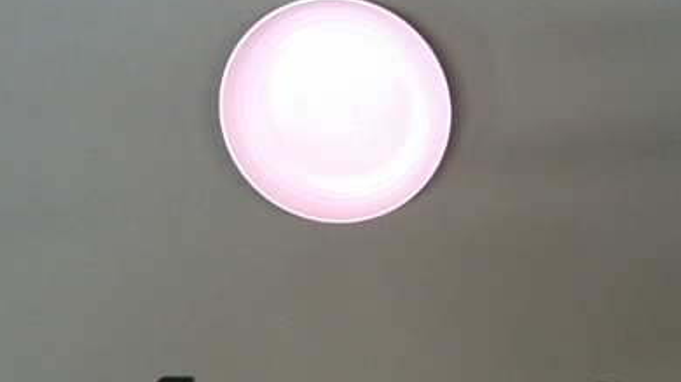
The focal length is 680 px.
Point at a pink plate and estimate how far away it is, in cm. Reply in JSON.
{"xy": [334, 91], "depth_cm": 59.2}
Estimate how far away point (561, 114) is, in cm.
60.7
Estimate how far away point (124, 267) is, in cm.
64.4
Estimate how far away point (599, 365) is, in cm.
68.2
